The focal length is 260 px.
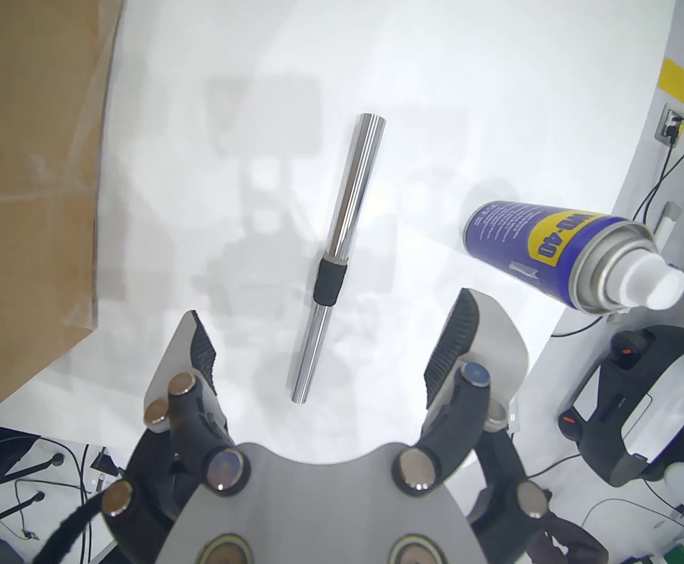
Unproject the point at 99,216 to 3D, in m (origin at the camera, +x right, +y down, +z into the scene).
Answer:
(-0.167, -0.045, 0.171)

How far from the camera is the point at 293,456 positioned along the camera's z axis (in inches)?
10.95

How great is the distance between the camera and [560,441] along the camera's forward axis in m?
1.19

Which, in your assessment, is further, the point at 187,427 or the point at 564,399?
the point at 564,399

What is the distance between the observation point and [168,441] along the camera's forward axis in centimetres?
7.7

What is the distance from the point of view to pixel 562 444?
119.9 centimetres

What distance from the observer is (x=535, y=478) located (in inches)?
50.07

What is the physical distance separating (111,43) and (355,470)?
0.24 meters

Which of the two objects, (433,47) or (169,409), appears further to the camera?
(433,47)

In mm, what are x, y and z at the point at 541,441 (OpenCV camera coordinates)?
(977, 768, 1175)

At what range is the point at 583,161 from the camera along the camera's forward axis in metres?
0.18

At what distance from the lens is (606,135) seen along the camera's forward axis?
0.17m

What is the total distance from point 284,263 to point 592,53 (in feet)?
0.85

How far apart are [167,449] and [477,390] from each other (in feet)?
0.31

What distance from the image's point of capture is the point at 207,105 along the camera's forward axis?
15.0cm

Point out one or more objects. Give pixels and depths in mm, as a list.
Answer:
- table (453,108): 160 mm

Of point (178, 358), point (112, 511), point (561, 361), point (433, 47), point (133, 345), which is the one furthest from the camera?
point (561, 361)

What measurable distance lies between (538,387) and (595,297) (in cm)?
128.7
